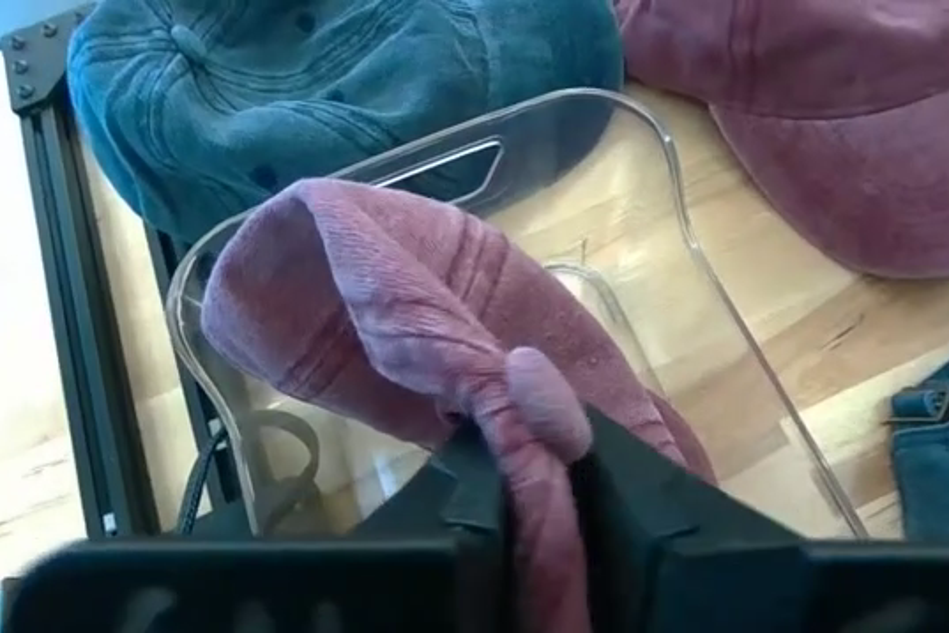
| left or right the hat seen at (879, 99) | right |
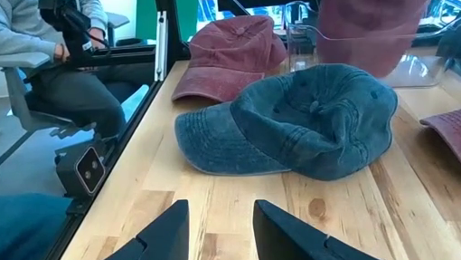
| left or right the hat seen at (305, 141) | right |
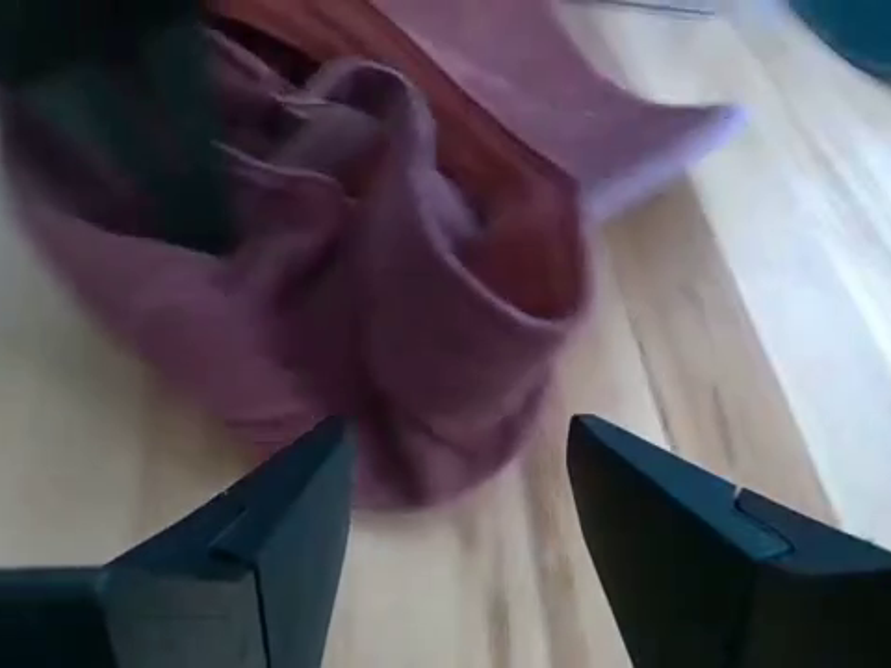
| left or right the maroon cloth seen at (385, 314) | left |
